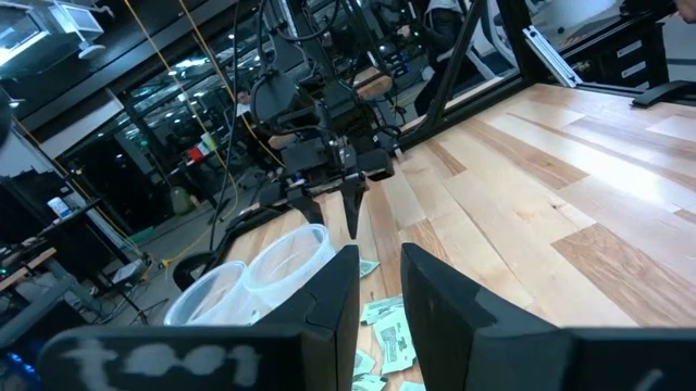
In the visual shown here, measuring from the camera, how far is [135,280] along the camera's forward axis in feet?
11.756

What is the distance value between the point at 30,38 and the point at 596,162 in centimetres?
452.0

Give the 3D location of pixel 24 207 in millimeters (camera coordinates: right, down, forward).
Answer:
(-3111, 86, 3322)

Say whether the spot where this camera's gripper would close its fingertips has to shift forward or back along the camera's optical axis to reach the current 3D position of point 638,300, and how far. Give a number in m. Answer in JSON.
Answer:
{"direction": "forward", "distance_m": 0.134}

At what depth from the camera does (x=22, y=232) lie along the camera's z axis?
10.717 feet

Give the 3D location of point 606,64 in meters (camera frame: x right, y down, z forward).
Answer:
(0.509, -0.268, 0.694)

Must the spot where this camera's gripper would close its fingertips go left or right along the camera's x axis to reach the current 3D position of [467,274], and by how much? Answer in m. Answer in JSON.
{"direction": "right", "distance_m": 0.104}

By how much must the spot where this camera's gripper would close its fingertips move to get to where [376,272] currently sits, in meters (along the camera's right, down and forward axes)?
(0.021, 0.069, 0.313)

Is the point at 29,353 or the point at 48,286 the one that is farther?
the point at 48,286

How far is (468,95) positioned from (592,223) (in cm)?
52.4

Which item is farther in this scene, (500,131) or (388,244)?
(500,131)

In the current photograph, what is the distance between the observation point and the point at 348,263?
90 millimetres

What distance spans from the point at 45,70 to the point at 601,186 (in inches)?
197.39

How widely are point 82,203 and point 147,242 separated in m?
0.886

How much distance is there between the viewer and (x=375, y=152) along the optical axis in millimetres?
458

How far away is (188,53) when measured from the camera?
389.4 centimetres

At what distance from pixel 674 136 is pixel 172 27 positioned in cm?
449.4

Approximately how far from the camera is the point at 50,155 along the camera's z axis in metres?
3.875

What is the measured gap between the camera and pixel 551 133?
50.0 cm

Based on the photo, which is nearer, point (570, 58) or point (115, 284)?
point (570, 58)

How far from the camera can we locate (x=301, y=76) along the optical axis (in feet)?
1.560

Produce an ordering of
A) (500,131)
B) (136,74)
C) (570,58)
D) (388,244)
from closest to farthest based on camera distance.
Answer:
1. (388,244)
2. (500,131)
3. (570,58)
4. (136,74)

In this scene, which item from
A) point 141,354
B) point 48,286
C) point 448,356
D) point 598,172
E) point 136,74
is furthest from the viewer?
point 136,74

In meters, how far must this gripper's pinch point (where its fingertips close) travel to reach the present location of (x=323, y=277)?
0.034

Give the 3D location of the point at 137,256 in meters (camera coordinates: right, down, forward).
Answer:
(-2.307, 0.628, 3.784)

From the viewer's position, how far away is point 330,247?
1.195 feet

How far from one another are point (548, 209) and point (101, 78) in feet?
15.511
